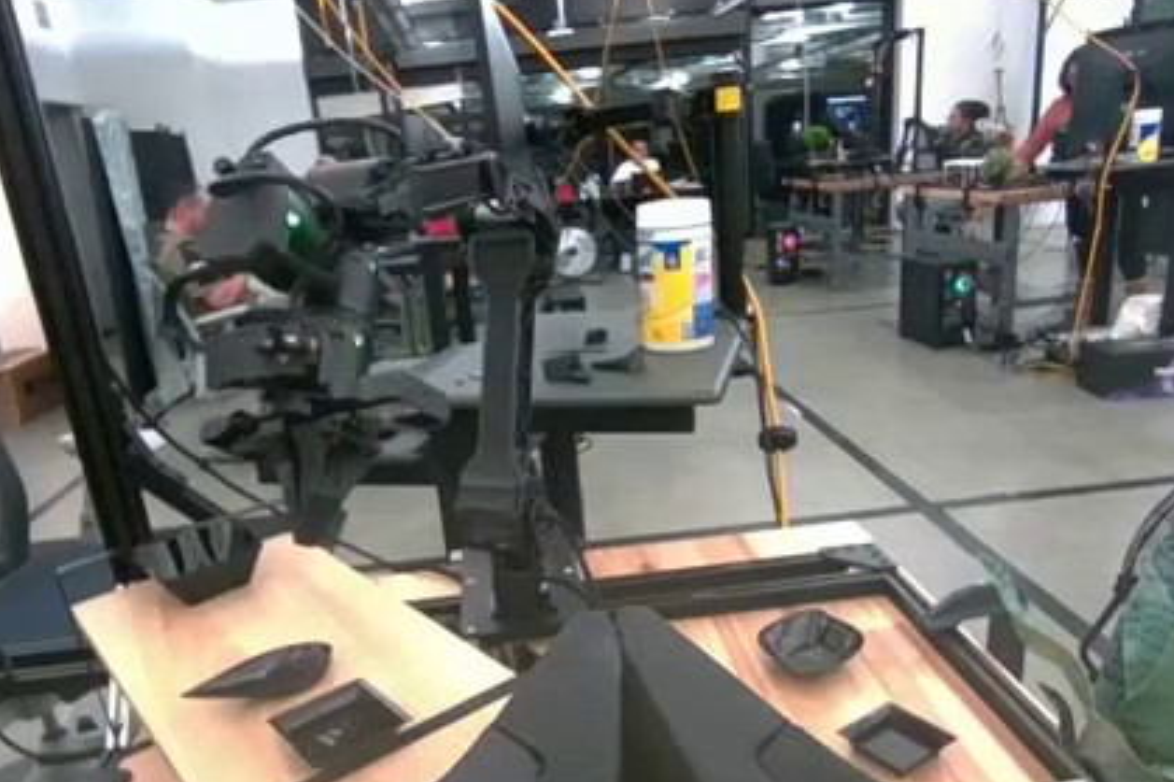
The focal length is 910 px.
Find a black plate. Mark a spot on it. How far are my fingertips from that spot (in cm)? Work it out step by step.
Where the fingertips would meet: pixel (616, 649), depth ≈ 10.9 cm
Black plate: pixel (892, 735), depth ≈ 69.2 cm
Forward = object depth - fingertip depth = 69.2 - 10.9 = 58.3 cm
Right of the fingertips ≈ 26.8 cm
Down from the fingertips ≈ 16.6 cm
Distance = √(forward² + right² + down²) = √(58.3² + 26.8² + 16.6²) = 66.3 cm
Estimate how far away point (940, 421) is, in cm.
396.4
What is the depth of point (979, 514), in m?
3.059
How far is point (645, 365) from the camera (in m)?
1.279
